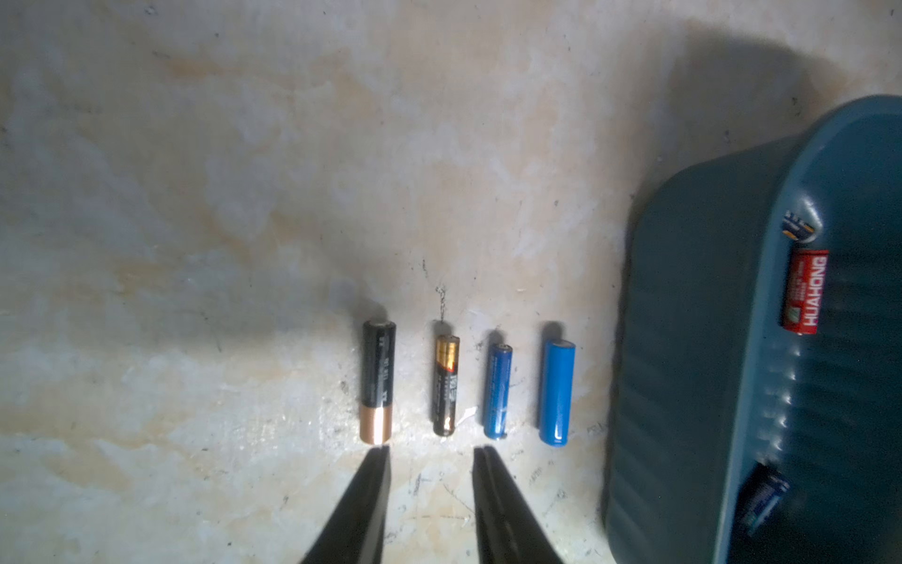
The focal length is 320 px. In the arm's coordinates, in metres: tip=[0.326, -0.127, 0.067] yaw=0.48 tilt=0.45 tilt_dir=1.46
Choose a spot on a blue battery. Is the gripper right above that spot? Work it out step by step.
Blue battery: at (559, 349)
Going straight down, the gripper lands at: (412, 387)
Gap right in the image ≈ 0.069 m
Gap up in the image ≈ 0.015 m
Image right, in the arm's axes = (cos(yaw), sin(yaw)) = (cos(0.48), sin(0.48)) = (0.887, 0.462)
Image up, in the arm's axes = (-sin(yaw), cos(yaw)) = (-0.462, 0.887)
Move = gap right * image right + gap up * image up = 0.069 * (0.887, 0.462) + 0.015 * (-0.462, 0.887) = (0.054, 0.045) m
New position = tip + move = (0.326, -0.127) + (0.054, 0.045) = (0.380, -0.082) m
Distance to move = sqrt(0.054^2 + 0.045^2) = 0.070 m
Lined up (within 0.02 m)? 0.070 >= 0.02, so no
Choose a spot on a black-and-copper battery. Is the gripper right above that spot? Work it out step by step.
Black-and-copper battery: at (446, 343)
Going straight down, the gripper lands at: (412, 387)
Gap right in the image ≈ 0.014 m
Gap up in the image ≈ 0.021 m
Image right, in the arm's axes = (cos(yaw), sin(yaw)) = (cos(0.48), sin(0.48)) = (0.887, 0.462)
Image up, in the arm's axes = (-sin(yaw), cos(yaw)) = (-0.462, 0.887)
Move = gap right * image right + gap up * image up = 0.014 * (0.887, 0.462) + 0.021 * (-0.462, 0.887) = (0.003, 0.025) m
New position = tip + move = (0.326, -0.127) + (0.003, 0.025) = (0.329, -0.102) m
Distance to move = sqrt(0.003^2 + 0.025^2) = 0.025 m
Lined up (within 0.02 m)? 0.025 >= 0.02, so no
